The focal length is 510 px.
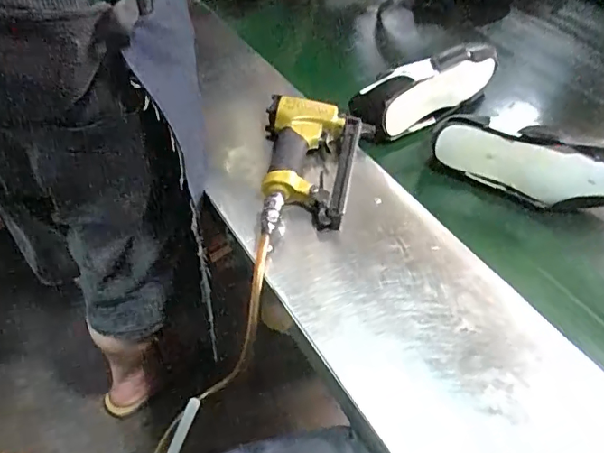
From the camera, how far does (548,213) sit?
67.3 cm

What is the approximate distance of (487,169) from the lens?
0.697m

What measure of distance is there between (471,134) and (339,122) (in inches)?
6.94

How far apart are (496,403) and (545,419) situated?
4.5cm

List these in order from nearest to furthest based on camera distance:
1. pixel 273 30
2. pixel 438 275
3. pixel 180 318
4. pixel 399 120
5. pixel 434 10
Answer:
pixel 438 275, pixel 399 120, pixel 180 318, pixel 434 10, pixel 273 30

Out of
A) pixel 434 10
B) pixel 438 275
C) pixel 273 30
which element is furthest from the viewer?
pixel 273 30

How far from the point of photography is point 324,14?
1.246 metres

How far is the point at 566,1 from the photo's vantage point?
1167 mm

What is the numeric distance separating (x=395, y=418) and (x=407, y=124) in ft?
1.511

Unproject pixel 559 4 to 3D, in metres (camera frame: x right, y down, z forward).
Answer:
(0.582, -0.501, 1.157)

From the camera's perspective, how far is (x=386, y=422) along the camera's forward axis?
45.2 centimetres

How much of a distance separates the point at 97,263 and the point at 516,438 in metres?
0.630

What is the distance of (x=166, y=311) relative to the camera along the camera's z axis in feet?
2.883

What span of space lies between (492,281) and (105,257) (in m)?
0.563

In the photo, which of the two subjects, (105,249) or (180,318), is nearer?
(105,249)

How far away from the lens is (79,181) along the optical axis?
69.4 centimetres

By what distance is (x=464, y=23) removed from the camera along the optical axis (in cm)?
114.8

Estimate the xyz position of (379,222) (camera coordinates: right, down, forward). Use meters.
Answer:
(0.094, -0.005, 0.616)

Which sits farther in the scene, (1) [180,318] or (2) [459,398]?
(1) [180,318]

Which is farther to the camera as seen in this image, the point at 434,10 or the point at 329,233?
the point at 434,10

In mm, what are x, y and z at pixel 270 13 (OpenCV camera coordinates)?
(-74, -503, 1205)

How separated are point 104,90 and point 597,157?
0.598m

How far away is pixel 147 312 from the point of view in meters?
0.864
